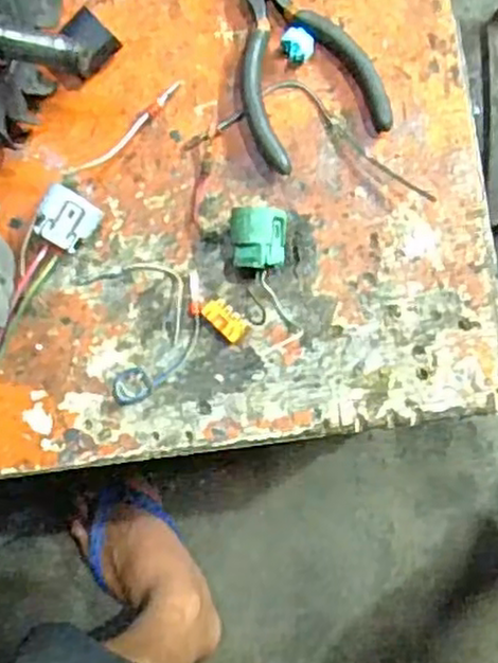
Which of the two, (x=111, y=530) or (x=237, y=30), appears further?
(x=111, y=530)

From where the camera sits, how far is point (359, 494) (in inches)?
32.84

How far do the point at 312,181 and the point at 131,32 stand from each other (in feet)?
0.40

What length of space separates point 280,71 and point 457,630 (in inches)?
26.21

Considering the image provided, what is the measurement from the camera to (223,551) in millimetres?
859

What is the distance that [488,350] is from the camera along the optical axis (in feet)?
1.17

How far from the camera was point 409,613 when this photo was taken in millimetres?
825

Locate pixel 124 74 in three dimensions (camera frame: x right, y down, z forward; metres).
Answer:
(-0.064, -0.133, 0.392)

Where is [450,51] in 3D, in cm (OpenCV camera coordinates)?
(10.0, -13.9, 36.8)

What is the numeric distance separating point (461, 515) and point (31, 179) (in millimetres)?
614

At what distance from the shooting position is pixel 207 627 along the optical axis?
77.3cm

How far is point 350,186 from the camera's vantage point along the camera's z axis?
37.1 cm

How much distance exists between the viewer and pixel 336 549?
835 millimetres

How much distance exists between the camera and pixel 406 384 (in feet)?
1.18

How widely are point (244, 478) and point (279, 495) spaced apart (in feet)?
0.14

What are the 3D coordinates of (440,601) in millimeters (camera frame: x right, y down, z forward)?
(208, 291, 822)

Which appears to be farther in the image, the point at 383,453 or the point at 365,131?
the point at 383,453

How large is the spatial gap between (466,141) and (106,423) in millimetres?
224

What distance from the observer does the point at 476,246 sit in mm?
359

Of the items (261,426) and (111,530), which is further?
(111,530)

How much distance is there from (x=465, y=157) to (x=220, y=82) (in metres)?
0.13
